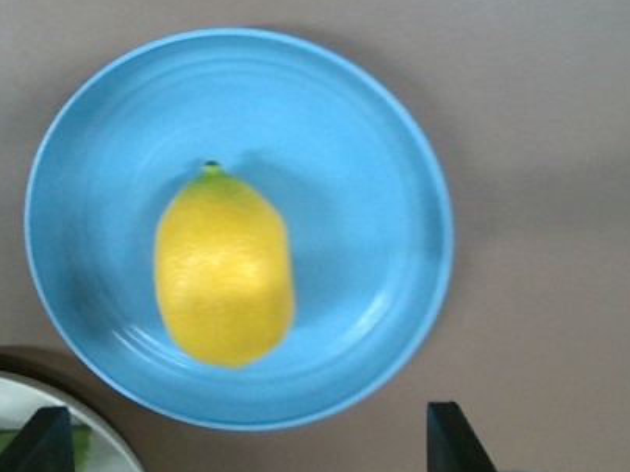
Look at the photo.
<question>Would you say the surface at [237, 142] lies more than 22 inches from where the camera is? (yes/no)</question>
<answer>no</answer>
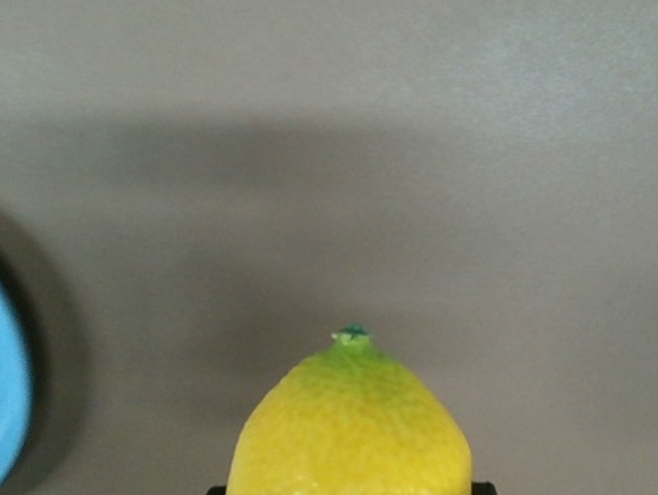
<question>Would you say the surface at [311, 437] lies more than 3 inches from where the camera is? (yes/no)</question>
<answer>yes</answer>
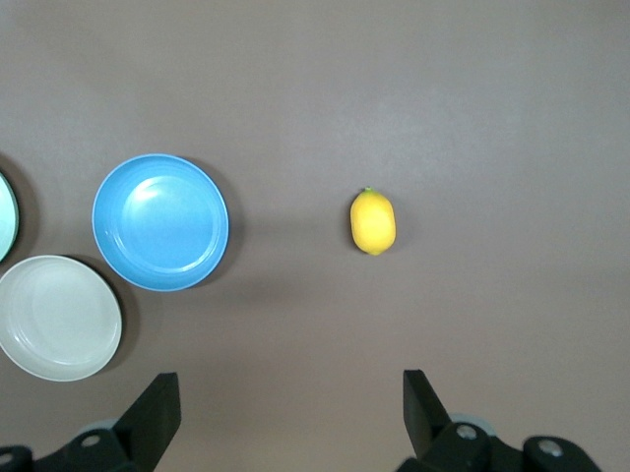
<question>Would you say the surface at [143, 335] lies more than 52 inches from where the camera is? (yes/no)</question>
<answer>no</answer>
